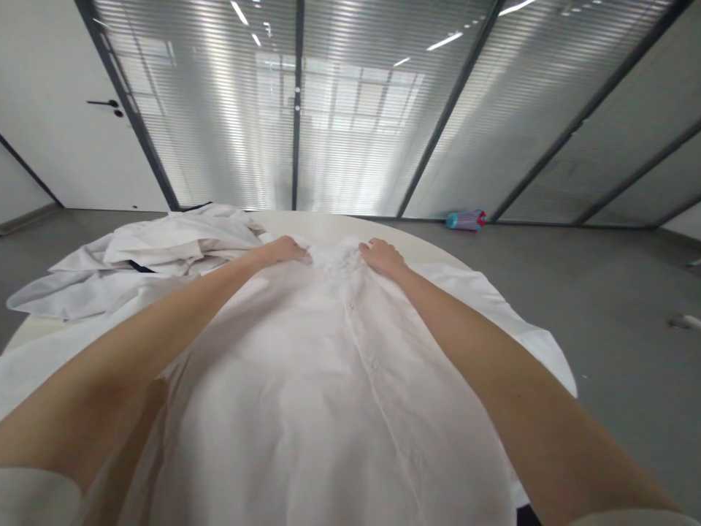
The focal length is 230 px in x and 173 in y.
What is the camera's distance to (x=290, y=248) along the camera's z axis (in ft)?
1.26

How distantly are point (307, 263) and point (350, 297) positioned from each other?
11.2 cm

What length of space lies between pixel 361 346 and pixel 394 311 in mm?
100

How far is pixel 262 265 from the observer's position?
328 mm

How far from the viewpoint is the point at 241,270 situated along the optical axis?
11.39 inches

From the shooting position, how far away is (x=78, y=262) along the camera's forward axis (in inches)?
14.48

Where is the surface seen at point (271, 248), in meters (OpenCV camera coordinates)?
(-0.119, -0.029, 0.336)

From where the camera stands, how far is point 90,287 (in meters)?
0.35

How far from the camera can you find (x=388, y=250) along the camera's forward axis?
444 millimetres

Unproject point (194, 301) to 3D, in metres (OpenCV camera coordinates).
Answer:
(-0.172, 0.056, 0.234)

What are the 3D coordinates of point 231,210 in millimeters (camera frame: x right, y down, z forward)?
(-289, -169, 529)

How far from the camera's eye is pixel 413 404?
0.917 feet

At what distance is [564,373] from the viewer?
0.38 metres

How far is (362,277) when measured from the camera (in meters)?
0.45

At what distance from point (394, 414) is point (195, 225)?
0.48m

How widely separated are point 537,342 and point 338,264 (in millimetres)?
346
